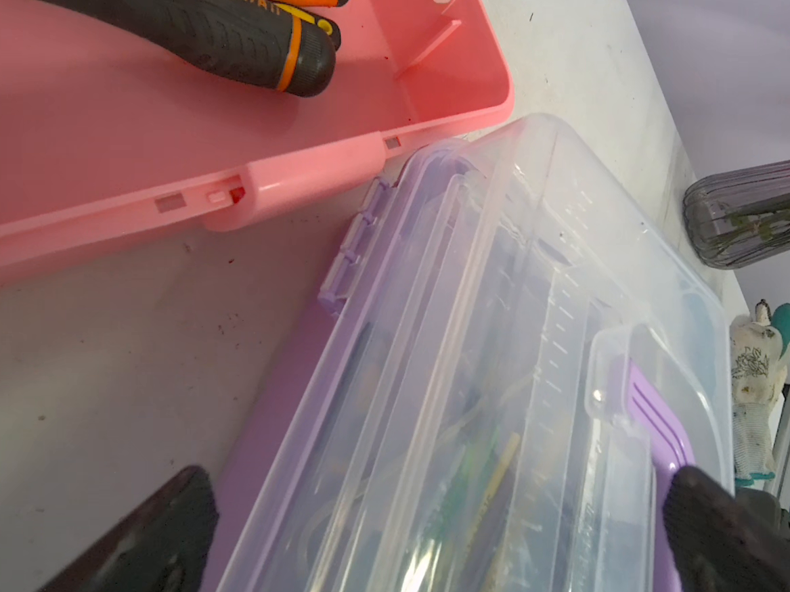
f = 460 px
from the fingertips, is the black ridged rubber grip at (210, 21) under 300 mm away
Yes

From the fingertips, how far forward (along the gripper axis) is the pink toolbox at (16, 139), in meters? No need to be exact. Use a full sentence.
The axial distance from the jaws to the pink toolbox at (16, 139) is 0.09 m.

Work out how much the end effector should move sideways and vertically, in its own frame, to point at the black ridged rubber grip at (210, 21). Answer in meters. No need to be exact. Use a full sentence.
The alignment correction needed for the black ridged rubber grip at (210, 21) in the tool frame is 0.09 m left and 0.08 m up.

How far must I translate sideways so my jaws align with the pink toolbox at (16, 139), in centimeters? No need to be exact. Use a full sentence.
The sideways correction needed to align the end effector with the pink toolbox at (16, 139) is 15 cm left.

